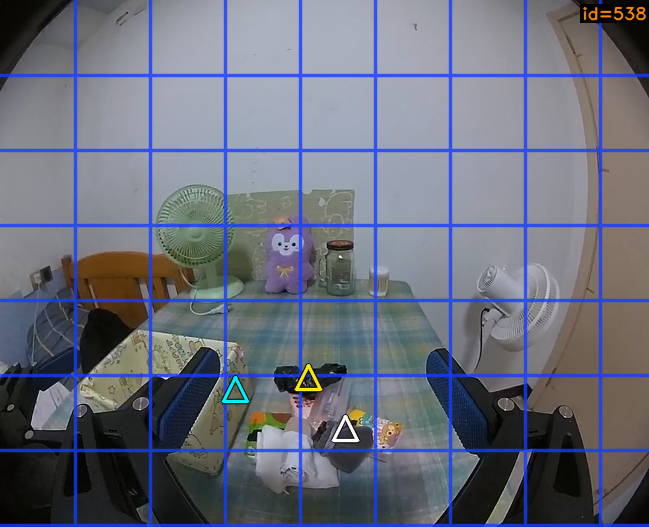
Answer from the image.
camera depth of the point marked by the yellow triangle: 33.4 centimetres.
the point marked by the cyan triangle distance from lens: 28.2 centimetres.
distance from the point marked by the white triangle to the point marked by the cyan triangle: 14.5 centimetres.
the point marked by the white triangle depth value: 23.0 centimetres.
